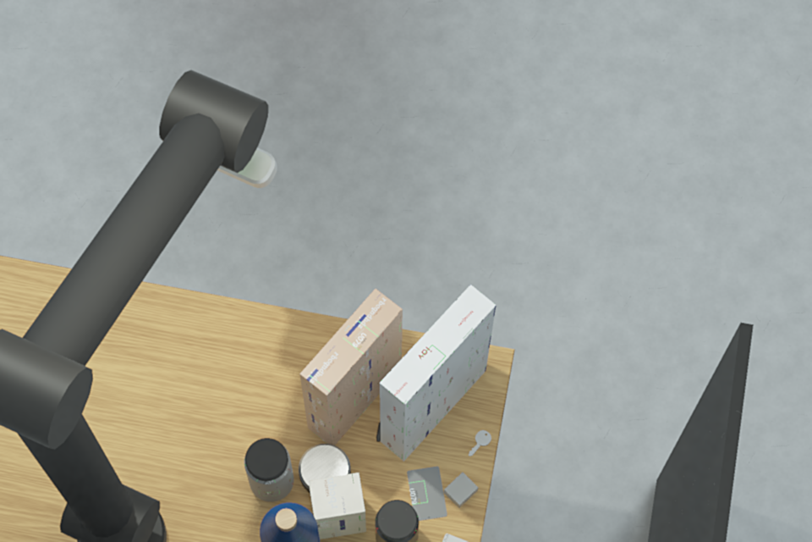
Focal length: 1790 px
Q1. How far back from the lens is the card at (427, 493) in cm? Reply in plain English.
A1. The depth is 294 centimeters.

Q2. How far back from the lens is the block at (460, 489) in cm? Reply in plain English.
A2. The depth is 292 centimeters.

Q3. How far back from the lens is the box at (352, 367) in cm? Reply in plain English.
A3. The depth is 272 centimeters.

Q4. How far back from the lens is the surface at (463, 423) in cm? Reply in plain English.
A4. The depth is 298 centimeters.

